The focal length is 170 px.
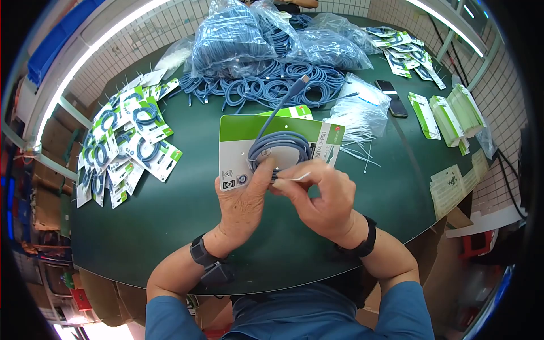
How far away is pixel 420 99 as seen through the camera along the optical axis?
16.93 inches

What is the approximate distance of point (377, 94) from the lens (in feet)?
1.406

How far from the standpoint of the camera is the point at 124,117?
428mm

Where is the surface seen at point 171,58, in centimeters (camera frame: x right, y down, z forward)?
(-44.4, -51.5, 60.7)

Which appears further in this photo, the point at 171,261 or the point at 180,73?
the point at 180,73

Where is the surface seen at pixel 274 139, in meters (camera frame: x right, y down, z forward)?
(0.009, -0.031, 0.195)

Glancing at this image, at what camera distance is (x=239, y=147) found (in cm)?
21.2

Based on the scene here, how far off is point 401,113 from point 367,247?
0.449 metres

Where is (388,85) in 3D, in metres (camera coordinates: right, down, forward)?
(0.438, -0.296, 0.460)

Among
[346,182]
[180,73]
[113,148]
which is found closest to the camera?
[346,182]

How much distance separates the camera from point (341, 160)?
392mm

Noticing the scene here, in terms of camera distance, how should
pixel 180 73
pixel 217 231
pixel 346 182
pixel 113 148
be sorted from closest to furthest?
pixel 346 182 → pixel 217 231 → pixel 113 148 → pixel 180 73

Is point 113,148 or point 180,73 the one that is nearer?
point 113,148

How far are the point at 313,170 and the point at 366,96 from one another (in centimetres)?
40.8

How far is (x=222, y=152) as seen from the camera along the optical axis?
0.663 feet

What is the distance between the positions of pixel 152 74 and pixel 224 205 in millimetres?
779

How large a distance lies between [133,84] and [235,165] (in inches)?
32.77

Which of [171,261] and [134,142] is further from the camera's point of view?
[134,142]

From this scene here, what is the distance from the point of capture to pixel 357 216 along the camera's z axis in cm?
23.7

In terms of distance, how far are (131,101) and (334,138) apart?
0.641 metres

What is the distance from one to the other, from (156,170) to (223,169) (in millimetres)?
321

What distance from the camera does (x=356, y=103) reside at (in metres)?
0.421

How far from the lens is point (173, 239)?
35.7 centimetres
